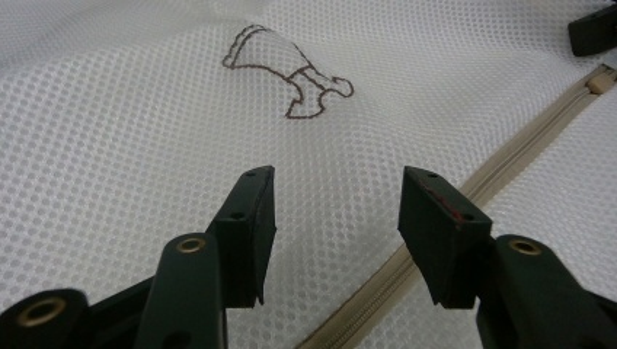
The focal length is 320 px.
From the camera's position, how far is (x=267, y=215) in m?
0.090

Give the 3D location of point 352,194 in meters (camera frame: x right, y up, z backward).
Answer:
(0.020, -0.009, -0.142)

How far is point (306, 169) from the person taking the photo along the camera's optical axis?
0.503ft

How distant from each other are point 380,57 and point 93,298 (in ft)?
0.655

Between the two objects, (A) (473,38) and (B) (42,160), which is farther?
(A) (473,38)

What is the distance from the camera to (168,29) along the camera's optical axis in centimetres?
19.8

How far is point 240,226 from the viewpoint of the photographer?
72 mm

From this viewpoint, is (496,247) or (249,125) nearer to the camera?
(496,247)

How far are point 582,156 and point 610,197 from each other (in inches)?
0.97

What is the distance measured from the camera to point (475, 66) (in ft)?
0.678

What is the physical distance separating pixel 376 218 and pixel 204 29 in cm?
15.8

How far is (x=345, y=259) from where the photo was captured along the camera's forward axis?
0.116 metres

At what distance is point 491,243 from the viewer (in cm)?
7.0

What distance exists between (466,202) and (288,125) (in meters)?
0.110

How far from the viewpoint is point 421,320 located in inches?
3.98

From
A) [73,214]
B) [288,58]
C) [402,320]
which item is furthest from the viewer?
[288,58]

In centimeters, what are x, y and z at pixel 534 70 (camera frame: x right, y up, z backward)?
(14.6, 6.7, -20.3)

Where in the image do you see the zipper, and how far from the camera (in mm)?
[510,156], 164 mm
